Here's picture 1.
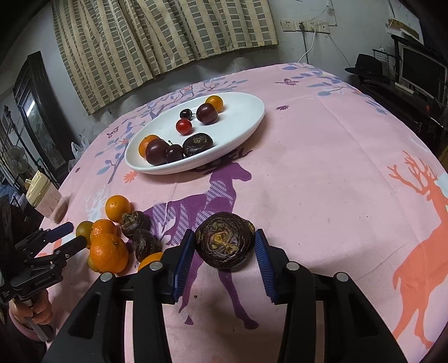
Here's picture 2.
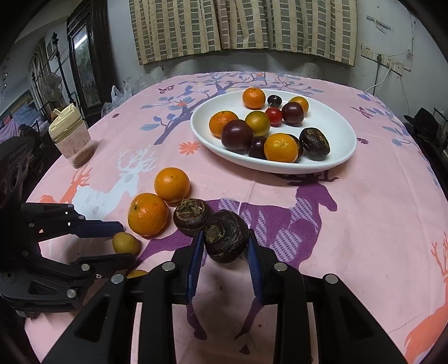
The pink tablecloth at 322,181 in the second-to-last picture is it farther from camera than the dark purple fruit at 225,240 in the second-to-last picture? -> yes
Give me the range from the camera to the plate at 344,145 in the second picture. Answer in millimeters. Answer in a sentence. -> It's about 198 mm away.
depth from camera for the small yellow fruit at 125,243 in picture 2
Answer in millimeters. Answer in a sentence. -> The camera is 132 mm from the small yellow fruit at 125,243 in picture 2.
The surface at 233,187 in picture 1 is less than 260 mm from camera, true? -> yes
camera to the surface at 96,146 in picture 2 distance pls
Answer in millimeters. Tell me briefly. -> Around 298 mm.
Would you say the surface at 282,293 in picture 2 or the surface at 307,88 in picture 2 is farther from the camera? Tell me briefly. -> Probably the surface at 307,88 in picture 2.
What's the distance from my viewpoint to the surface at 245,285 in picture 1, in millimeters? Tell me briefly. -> 119 mm from the camera.
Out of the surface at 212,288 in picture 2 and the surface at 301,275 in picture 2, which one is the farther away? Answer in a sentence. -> The surface at 212,288 in picture 2 is the farther one.
